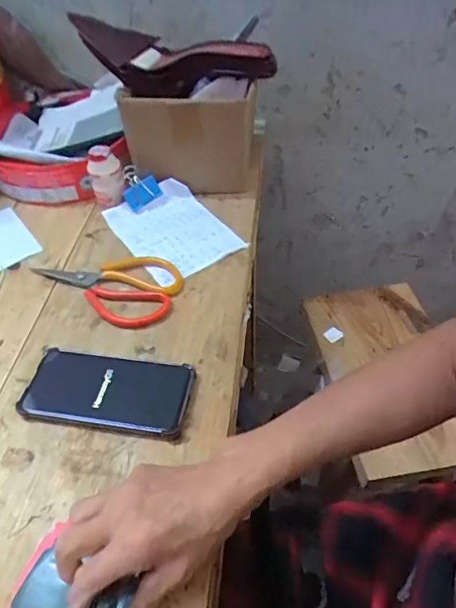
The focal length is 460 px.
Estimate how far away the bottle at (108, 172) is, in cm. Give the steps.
Opposite edges: (96, 145), (116, 206)
True size across the view ~ 9.3 cm
Size in pixels = sqrt((116 - 96)**2 + (206 - 145)**2) = 64 px
Depth = focal length * true size / size in pixels = 460 * 9.3 / 64 = 66.8 cm
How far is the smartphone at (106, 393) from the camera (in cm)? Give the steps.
Opposite edges: (30, 381), (188, 405)
True size across the view ~ 16.2 cm
Size in pixels = sqrt((188 - 30)**2 + (405 - 381)**2) = 160 px
Depth = focal length * true size / size in pixels = 460 * 16.2 / 160 = 46.6 cm
